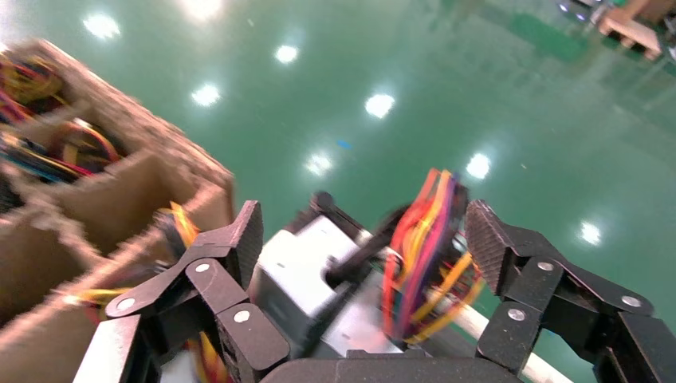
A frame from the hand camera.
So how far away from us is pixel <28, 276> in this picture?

11.3 inches

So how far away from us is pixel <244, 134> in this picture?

69.2 inches

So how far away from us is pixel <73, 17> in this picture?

75.3 inches

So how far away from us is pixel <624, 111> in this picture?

131.0 inches

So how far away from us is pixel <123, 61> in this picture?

71.7 inches

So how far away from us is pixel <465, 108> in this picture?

99.4 inches

